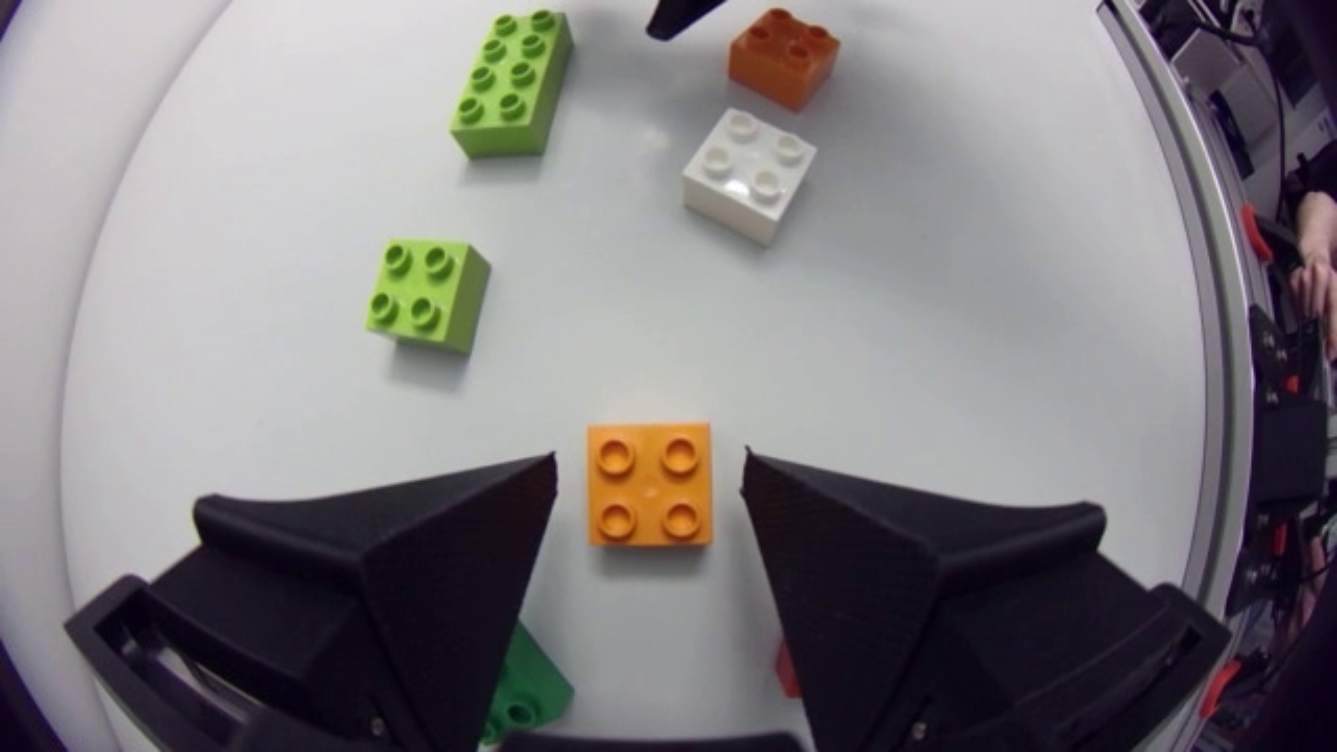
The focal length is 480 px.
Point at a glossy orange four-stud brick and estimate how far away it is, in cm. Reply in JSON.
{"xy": [648, 485], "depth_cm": 11.4}
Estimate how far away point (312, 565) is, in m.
0.042
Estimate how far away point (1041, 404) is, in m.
0.125
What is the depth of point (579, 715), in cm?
11.7
